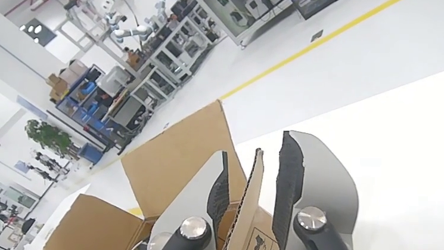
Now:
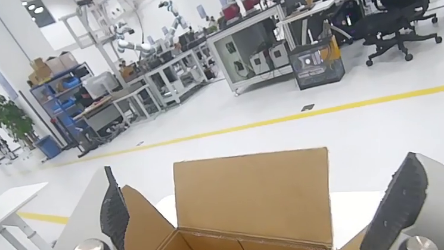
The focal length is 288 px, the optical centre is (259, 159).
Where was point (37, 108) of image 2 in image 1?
[68, 122]
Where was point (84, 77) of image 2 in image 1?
[97, 79]
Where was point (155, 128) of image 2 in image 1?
[176, 106]
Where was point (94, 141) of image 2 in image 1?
[126, 136]
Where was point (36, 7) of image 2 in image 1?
[34, 27]
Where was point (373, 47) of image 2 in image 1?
out of view
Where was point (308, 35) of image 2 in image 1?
out of view
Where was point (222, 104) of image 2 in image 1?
[232, 61]
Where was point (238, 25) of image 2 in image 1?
out of view
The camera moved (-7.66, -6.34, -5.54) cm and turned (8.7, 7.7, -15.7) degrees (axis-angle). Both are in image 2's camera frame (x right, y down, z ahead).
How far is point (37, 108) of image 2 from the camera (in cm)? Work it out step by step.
In image 1: (68, 122)
Lens distortion: too large to triangulate
Depth by eye ≈ 462.1 cm
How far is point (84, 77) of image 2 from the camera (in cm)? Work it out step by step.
In image 1: (97, 79)
Lens distortion: small
With the camera's turn undone = (97, 79) rotated by (-8.7, -7.7, 15.7) degrees = (75, 72)
Shift in x = 75 − 84 = -9 px, too small to triangulate
Depth by eye ≈ 502.8 cm
